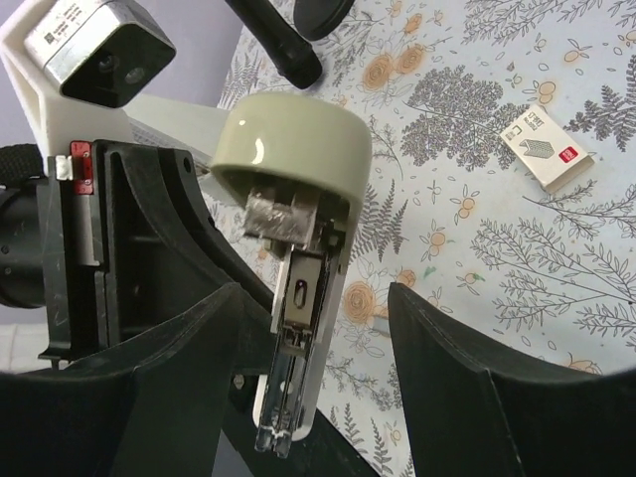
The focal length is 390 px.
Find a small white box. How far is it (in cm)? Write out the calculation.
Pixel: (535, 138)
Edge pixels: (520, 116), (571, 178)
Size in pixels = √((571 − 520)² + (178 − 116)²) = 80 px
True size ≈ 5.5 cm
Distance = focal length × true size ÷ size in pixels = 390 × 5.5 ÷ 80 = 26.8 cm
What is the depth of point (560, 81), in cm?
26.8
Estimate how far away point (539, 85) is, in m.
0.279
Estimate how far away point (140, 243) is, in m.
0.162
